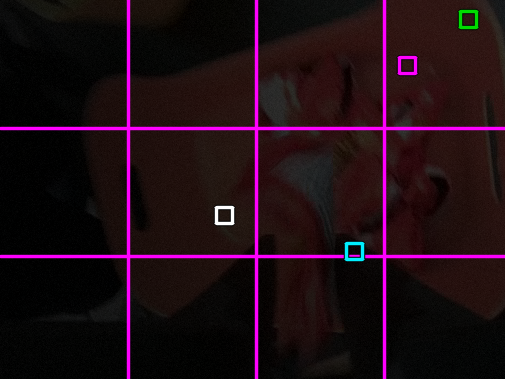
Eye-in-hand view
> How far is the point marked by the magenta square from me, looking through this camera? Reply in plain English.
26.2 cm from the camera.
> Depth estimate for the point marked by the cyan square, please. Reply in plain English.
It's roughly 9.0 cm from the lens.
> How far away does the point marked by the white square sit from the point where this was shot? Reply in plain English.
Looks like 36.6 cm.
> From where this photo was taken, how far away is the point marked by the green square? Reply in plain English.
About 15.8 cm from the camera.
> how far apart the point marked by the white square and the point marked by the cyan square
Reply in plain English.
My estimate is 28.2 cm.
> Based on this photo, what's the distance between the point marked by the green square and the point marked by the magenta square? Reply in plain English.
~10.6 cm
